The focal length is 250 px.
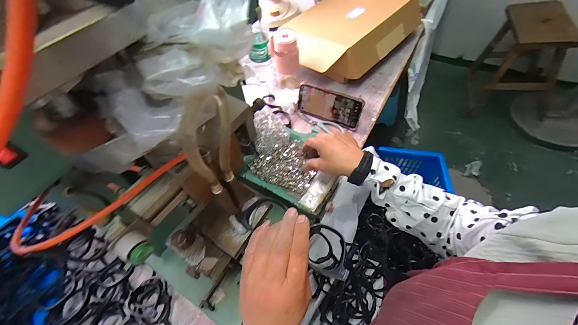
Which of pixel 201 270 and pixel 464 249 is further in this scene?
pixel 464 249

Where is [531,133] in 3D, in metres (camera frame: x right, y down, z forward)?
(1.493, -0.179, 1.515)

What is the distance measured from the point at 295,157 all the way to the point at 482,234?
1.043 ft

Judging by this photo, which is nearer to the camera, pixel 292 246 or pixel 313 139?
pixel 292 246

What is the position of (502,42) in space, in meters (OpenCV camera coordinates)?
(1.300, -0.731, 1.495)

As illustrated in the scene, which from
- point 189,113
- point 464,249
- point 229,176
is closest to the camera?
point 189,113

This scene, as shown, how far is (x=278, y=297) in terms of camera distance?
23.4 centimetres

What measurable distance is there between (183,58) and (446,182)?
112.7 cm

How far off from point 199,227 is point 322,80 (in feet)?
1.856

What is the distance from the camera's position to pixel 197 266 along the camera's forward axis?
0.882 ft

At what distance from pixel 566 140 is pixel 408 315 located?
193.3 centimetres

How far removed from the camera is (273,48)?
634mm

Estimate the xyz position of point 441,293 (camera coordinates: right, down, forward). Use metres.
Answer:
(0.157, 0.135, 0.254)

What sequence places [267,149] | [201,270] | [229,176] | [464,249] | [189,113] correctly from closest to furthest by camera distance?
[189,113] < [229,176] < [201,270] < [464,249] < [267,149]

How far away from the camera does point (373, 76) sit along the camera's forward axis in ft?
2.390

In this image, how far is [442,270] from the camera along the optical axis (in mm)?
272

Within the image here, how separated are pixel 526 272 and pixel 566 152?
1876mm

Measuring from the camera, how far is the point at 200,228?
0.985 ft

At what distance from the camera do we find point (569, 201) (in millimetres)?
1255

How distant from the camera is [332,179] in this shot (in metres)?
0.458

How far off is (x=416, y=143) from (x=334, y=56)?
108.9 cm

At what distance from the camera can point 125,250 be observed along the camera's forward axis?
0.183 metres

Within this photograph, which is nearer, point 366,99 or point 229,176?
point 229,176
